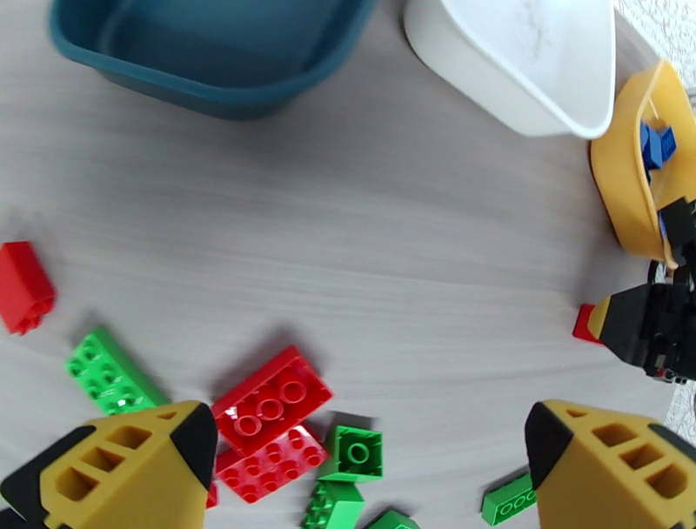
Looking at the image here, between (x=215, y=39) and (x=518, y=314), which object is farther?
(x=518, y=314)

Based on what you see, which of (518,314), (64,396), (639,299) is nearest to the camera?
(64,396)

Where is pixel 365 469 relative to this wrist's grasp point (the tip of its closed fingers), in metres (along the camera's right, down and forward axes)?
(0.002, 0.079, 0.104)

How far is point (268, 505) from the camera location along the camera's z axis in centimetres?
19.5

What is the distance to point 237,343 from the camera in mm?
187

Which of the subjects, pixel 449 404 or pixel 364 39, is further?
pixel 449 404

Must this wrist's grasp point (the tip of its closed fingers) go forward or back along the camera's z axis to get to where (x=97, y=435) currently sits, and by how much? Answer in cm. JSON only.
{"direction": "back", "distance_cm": 3.1}

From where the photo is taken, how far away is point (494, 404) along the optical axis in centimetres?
25.2

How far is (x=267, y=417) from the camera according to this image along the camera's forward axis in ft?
0.570

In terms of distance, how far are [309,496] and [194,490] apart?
16.3 cm

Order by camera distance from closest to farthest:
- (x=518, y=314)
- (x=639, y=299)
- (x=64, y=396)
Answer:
(x=64, y=396), (x=639, y=299), (x=518, y=314)

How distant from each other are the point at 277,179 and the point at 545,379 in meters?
0.265

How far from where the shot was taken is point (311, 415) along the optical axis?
20.3cm

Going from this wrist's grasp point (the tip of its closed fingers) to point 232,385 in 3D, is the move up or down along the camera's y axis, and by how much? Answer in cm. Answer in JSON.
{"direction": "down", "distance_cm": 2.1}

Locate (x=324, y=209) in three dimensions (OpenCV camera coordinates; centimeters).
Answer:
(-1.8, -2.8, 19.9)

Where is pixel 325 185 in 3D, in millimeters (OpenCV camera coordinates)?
(-18, -41, 199)

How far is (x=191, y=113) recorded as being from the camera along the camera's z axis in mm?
171

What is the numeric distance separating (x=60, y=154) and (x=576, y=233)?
384 millimetres

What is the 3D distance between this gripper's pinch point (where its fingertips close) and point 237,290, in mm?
120

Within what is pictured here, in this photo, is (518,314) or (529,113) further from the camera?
(518,314)

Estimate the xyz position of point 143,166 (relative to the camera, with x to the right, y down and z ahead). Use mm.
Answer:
(-114, -49, 164)

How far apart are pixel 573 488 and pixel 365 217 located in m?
0.174

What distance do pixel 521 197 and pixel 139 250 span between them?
0.254 metres

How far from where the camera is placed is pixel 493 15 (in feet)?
0.761

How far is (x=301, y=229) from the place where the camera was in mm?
196

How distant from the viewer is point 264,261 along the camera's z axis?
190 mm

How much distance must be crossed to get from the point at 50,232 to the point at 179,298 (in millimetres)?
91
